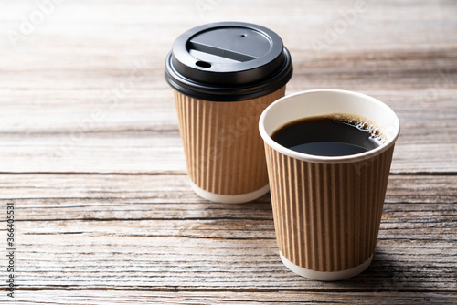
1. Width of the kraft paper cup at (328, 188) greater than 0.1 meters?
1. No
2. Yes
1
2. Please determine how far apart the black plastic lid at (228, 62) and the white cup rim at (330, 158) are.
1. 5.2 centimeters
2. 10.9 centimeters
2
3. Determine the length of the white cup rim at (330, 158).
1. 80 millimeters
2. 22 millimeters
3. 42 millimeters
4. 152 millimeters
1
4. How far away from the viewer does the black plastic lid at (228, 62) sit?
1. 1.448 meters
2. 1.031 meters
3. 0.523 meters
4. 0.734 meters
3
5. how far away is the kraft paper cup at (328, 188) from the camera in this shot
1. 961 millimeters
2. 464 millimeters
2
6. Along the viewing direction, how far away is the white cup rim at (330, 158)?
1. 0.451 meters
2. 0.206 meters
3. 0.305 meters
1
